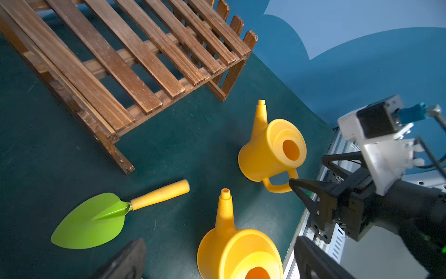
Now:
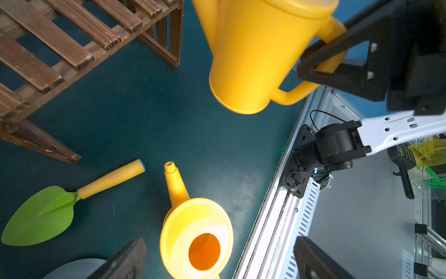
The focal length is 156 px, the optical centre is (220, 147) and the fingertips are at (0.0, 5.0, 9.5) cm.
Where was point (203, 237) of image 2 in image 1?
[256, 270]
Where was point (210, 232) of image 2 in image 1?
[262, 266]
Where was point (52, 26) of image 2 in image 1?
[159, 62]
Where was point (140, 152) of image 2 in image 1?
[184, 172]
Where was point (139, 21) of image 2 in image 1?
[220, 67]
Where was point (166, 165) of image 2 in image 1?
[223, 191]
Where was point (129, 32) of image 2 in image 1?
[210, 74]
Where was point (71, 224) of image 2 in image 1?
[119, 234]
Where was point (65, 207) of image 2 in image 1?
[117, 216]
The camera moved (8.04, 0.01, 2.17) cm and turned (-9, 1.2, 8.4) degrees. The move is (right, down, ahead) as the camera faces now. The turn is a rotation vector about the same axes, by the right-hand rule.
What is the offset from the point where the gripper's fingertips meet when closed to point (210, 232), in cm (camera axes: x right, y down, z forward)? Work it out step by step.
In image 1: (262, 266)
Lens distortion: small
With the camera's turn undone = (262, 266) rotated by (9, -1.2, -8.4) degrees = (268, 224)
Disparity in x = 268 - 210 = 58 px
Pixels from centre = 268 - 220 = 48 px
Depth = (focal length * move right - pixels from centre * move ahead) / disparity = (156 * 8.04 - 48 * 2.17) / 58 = (1254.24 - 104.16) / 58 = 1150.08 / 58 = 19.8 cm
Right of the camera: about -1.3 cm
Down from the camera: about 10.0 cm
Offset = (right, down, depth) - fingertips = (-1.3, 10.0, 19.8) - (0.0, 5.0, 9.5) = (-1.3, 5.0, 10.3) cm
Is that point where the fingertips would close? no
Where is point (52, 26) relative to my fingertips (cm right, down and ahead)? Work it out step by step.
In image 1: (159, 62)
Lens distortion: small
With the camera's turn undone = (159, 62) rotated by (9, -1.2, -8.4) degrees = (134, 38)
Disparity in x = 134 - 52 = 82 px
Pixels from centre = 134 - 220 = -86 px
Depth = (focal length * move right - pixels from centre * move ahead) / disparity = (156 * 8.04 - (-86) * 2.17) / 82 = (1254.24 - (-186.62)) / 82 = 1440.86 / 82 = 17.6 cm
Right of the camera: about -18.9 cm
Down from the camera: about -12.8 cm
Offset = (right, down, depth) - fingertips = (-18.9, -12.8, 17.6) - (0.0, 5.0, 9.5) = (-18.9, -17.8, 8.1) cm
Is that point where the fingertips would close? no
